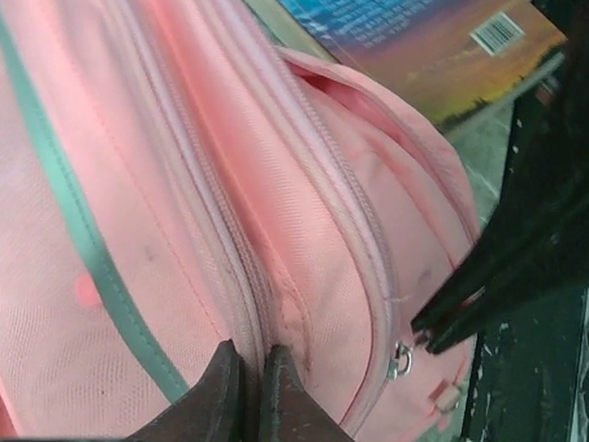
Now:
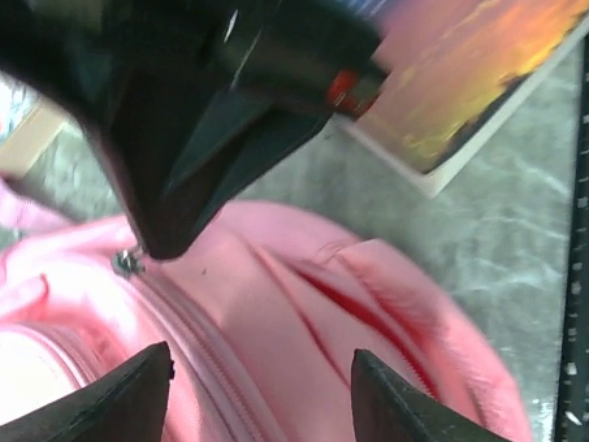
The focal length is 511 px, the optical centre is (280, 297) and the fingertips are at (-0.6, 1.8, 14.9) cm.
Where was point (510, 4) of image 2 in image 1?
[481, 57]
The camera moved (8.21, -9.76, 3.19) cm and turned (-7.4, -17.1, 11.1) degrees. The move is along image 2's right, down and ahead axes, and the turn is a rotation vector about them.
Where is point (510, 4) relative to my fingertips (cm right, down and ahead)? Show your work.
In image 1: (481, 57)
Lens distortion: small
With the camera's turn undone = (481, 57) rotated by (7.4, 17.1, -11.1) degrees = (639, -146)
Parallax in y = -146 - 4 = -150 px
Pixels from centre = -146 - 297 = -443 px
Depth = (focal length · move down - pixels from centre · move ahead) / parallax = (511 · (-9.76) - (-443) · 3.19) / (-150) = (-4987.36 - (-1413.17)) / (-150) = -3574.19 / (-150) = 23.8 cm
Right of the camera ≈ 10.9 cm
Down from the camera ≈ -13.8 cm
From the fingertips = (right, down, depth) - fingertips = (10.9, -13.8, 23.8) - (-0.6, 1.8, 14.9) = (11.5, -15.6, 8.9) cm
Would the fingertips close on that exact spot? no
